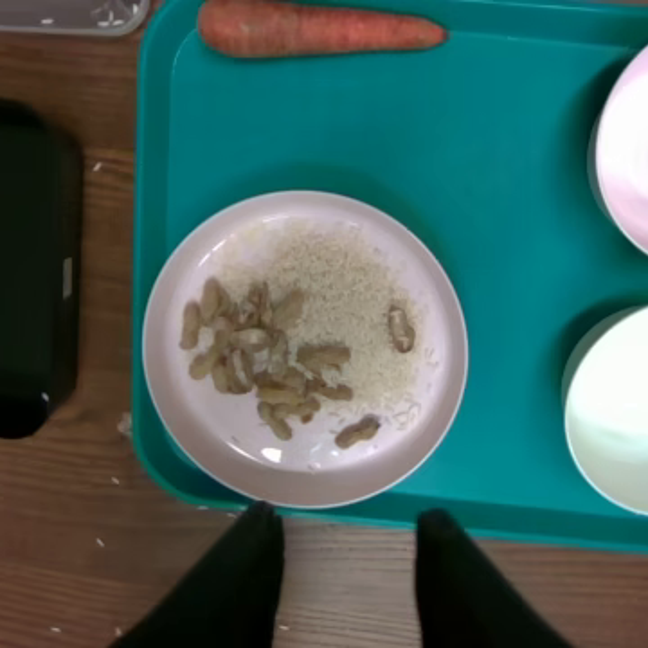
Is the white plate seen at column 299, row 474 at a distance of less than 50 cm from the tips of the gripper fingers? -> Yes.
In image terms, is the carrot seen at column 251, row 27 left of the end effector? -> Yes.
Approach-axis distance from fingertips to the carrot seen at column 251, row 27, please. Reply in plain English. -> The along-axis distance from the fingertips to the carrot seen at column 251, row 27 works out to 25.9 cm.
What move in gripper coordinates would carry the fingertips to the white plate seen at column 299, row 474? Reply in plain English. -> Measured from the fingertips in the tool frame, the white plate seen at column 299, row 474 lies 3.2 cm left, 17.0 cm down and 21.4 cm forward.
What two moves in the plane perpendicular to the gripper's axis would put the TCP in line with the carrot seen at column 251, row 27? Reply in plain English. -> To center the carrot seen at column 251, row 27 on the tool axis, the gripper moves 5.1 cm left and 7.8 cm up.
